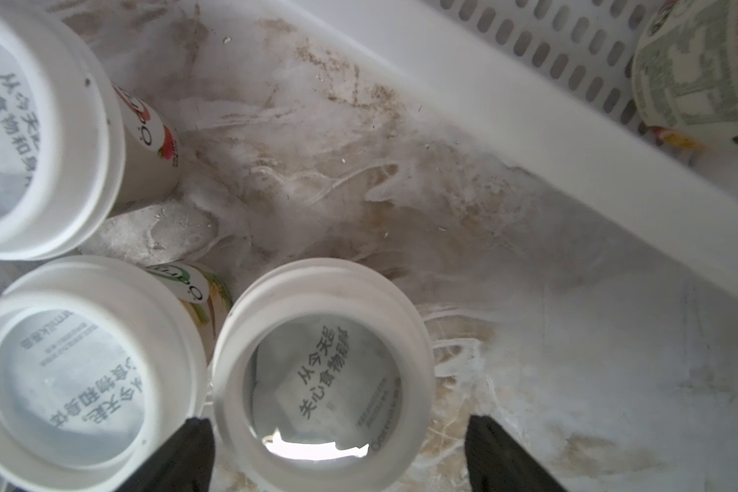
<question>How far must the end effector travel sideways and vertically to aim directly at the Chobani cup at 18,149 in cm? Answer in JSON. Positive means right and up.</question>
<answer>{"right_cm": -10.0, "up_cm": 6.7}</answer>
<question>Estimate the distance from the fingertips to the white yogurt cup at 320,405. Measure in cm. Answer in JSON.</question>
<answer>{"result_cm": 1.2}</answer>
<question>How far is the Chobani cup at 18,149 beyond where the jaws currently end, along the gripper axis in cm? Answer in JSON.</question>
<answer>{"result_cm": 3.9}</answer>
